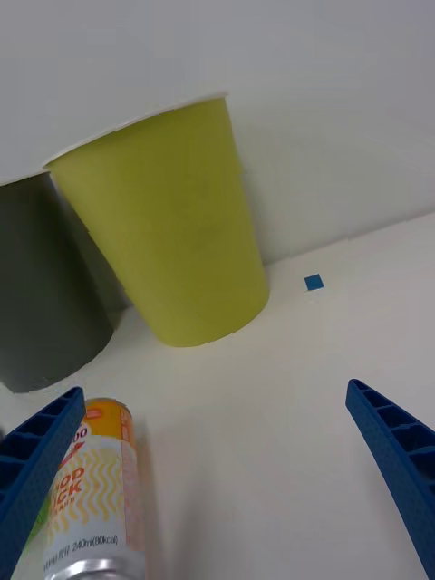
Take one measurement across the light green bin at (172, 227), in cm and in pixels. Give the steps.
True span ≈ 22.8 cm
Edges: (131, 124), (222, 337)
Span in pixels = √((222 − 131)² + (337 − 124)²) = 232 px
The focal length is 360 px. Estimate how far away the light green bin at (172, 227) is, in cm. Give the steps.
Depth = focal length × true span / span in pixels = 360 × 22.8 / 232 = 35.4 cm
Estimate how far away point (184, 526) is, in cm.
21.4
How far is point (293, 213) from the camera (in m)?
0.51
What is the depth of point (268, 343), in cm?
35.4
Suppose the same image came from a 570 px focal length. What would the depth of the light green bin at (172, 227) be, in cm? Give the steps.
Depth = focal length × true span / span in pixels = 570 × 22.8 / 232 = 56.0 cm
